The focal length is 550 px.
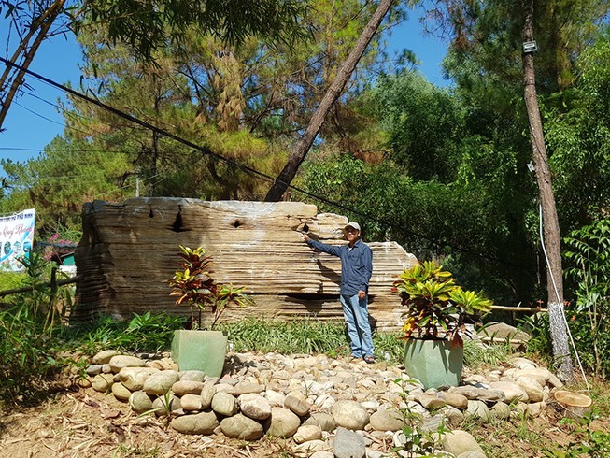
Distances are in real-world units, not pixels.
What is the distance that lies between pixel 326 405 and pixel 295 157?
4.21 meters

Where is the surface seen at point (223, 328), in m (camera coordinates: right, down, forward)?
(-0.80, 0.98, 5.42)

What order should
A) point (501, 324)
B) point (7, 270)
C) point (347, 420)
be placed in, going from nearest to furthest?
point (347, 420) → point (501, 324) → point (7, 270)

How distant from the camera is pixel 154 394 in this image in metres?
3.85

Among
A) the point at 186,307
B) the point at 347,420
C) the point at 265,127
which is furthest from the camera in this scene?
the point at 265,127

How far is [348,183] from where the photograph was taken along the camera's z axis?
33.4 feet

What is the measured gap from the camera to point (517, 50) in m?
8.22

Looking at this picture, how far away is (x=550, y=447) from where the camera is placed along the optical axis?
4020mm

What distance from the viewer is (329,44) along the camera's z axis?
1149 centimetres

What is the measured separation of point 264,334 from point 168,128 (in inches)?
285

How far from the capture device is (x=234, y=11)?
5750 millimetres

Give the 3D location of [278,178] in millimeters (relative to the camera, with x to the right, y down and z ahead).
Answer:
(-345, -659, 7262)

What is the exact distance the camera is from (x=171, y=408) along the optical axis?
3.82m

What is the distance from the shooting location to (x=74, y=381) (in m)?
4.05

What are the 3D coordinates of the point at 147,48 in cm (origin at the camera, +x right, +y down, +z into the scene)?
(-162, -185, 565)

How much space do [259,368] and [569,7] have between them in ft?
22.6

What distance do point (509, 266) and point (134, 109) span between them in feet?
27.1

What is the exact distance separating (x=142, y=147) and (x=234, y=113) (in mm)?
3289

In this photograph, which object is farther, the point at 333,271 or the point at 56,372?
the point at 333,271

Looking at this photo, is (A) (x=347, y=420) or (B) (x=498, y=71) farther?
(B) (x=498, y=71)

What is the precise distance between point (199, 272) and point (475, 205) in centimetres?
647

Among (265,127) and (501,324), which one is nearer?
(501,324)

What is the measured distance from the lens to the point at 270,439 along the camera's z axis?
3.64 m
